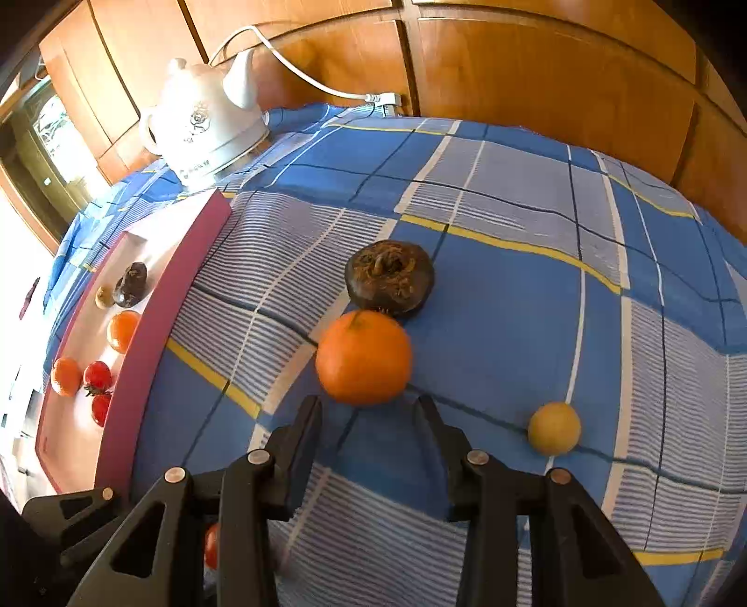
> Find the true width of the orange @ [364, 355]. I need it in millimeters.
38
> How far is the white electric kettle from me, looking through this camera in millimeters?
235
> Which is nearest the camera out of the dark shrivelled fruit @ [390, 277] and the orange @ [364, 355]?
orange
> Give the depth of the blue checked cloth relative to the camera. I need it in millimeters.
137
